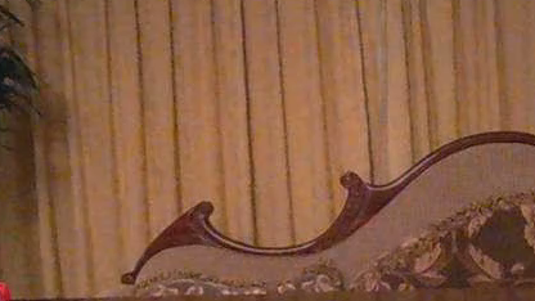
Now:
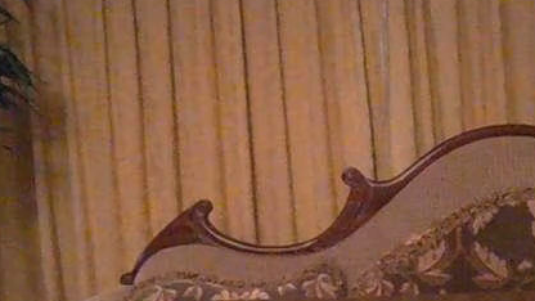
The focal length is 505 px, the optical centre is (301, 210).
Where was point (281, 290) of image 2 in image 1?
[280, 290]
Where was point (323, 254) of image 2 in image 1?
[322, 255]
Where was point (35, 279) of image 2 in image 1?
[34, 279]
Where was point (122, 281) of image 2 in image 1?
[124, 280]
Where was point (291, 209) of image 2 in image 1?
[289, 211]
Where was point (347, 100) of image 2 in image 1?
[346, 106]
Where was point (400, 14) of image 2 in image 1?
[398, 22]
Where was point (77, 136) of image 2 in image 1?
[79, 138]
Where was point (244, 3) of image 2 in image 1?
[246, 9]
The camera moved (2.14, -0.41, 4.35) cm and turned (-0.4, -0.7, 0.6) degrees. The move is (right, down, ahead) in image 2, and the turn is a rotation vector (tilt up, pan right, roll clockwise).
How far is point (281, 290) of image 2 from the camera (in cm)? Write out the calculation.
Same point in image 1: (280, 290)
Lens distortion: small
Corrected for the turn = (280, 290) rotated by (0.4, 0.7, -0.6) degrees = (287, 287)
Parallax in x = 287 - 281 = 6 px, too small to triangulate
Estimated depth ≈ 160.5 cm
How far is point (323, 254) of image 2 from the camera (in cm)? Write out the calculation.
Same point in image 1: (322, 255)
Lens distortion: small
Corrected for the turn = (322, 255) rotated by (0.4, 0.7, -0.6) degrees = (329, 251)
Parallax in x = 329 - 323 = 6 px, too small to triangulate
Estimated depth ≈ 177.3 cm
